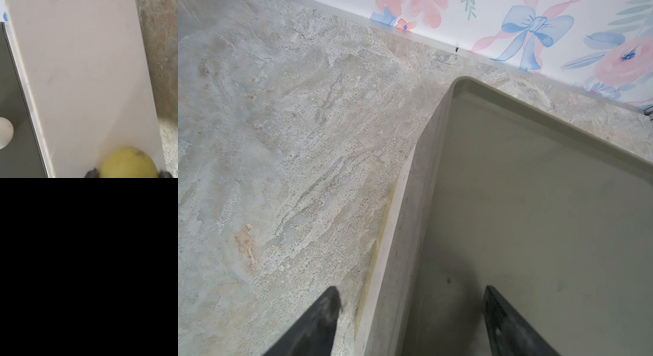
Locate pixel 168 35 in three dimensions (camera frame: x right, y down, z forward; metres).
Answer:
(0.080, -0.050, 0.190)

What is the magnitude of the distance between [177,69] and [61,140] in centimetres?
14.0

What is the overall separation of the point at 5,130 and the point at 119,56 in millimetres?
164

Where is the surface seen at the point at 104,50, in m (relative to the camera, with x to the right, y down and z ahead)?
(0.008, -0.018, 0.100)

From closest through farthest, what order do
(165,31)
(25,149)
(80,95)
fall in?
(80,95)
(165,31)
(25,149)

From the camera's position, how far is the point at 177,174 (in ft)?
0.85

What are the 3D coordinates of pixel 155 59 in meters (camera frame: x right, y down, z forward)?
(0.079, -0.033, 0.228)

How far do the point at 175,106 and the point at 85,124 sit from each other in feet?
0.48

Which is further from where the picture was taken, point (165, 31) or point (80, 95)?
point (165, 31)

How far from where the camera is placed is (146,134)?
4.28 inches

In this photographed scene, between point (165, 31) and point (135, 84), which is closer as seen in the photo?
point (135, 84)

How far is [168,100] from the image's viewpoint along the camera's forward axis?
22.5cm

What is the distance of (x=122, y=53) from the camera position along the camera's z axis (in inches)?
4.00

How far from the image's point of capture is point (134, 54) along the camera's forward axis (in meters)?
0.10

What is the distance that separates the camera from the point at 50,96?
100 millimetres

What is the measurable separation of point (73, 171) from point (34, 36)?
62mm

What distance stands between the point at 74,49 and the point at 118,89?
2.9 centimetres

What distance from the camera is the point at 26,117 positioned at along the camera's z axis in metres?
0.24

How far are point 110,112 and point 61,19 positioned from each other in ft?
0.16

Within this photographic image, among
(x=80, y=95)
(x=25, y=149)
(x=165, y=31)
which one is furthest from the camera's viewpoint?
(x=25, y=149)

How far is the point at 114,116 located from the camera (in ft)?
0.34

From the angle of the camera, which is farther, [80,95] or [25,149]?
[25,149]

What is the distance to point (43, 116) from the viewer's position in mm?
101
